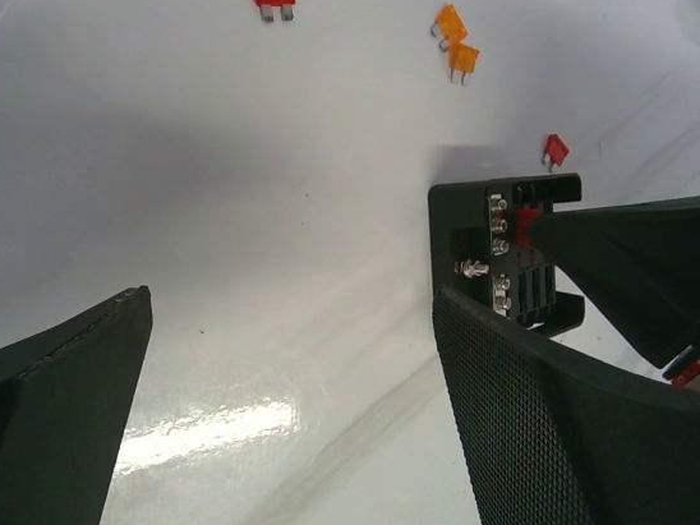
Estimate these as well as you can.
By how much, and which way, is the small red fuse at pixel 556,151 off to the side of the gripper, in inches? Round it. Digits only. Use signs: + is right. 7
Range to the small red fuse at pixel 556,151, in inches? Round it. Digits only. 12
